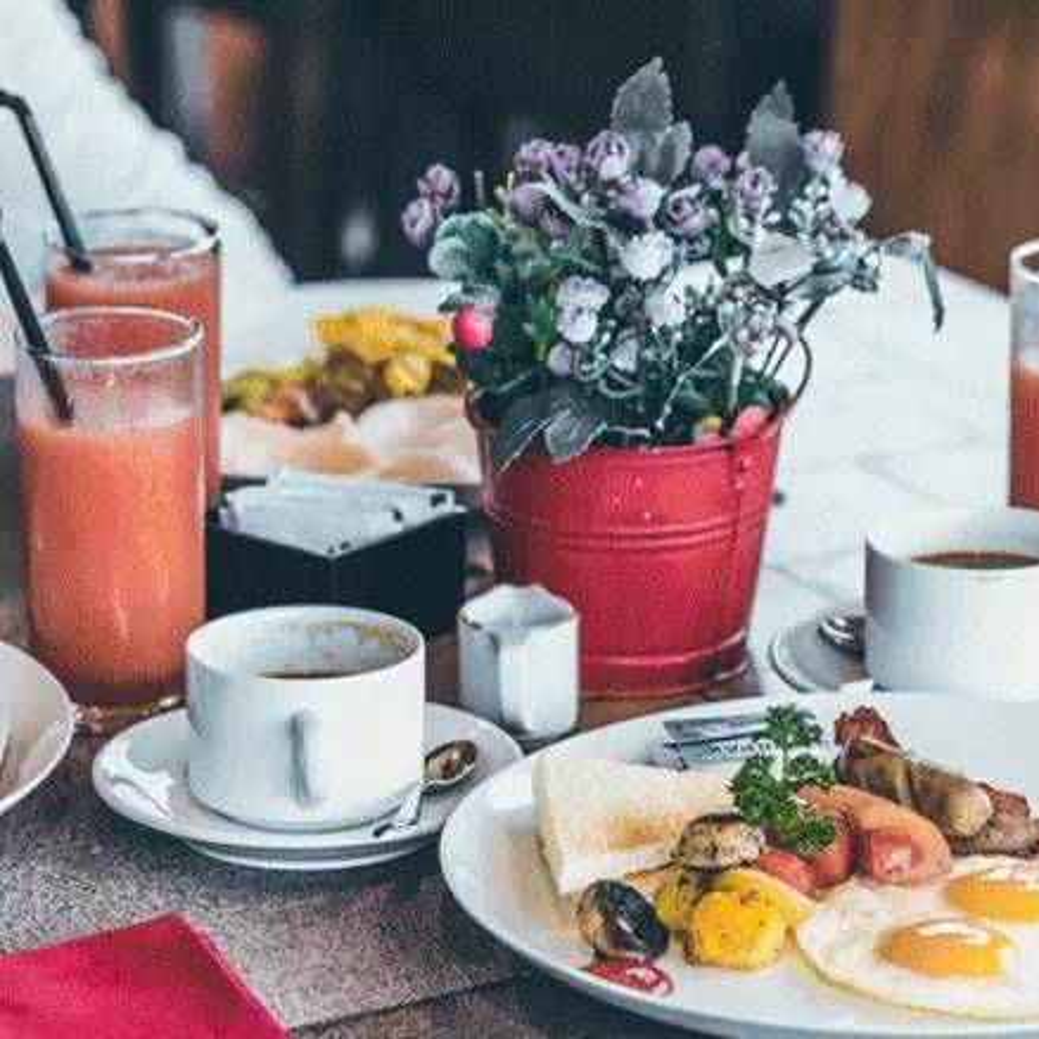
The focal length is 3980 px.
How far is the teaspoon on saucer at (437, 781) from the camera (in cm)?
135.9
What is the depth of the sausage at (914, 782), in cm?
131.0
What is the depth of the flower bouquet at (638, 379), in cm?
143.7
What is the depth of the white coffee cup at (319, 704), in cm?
131.2
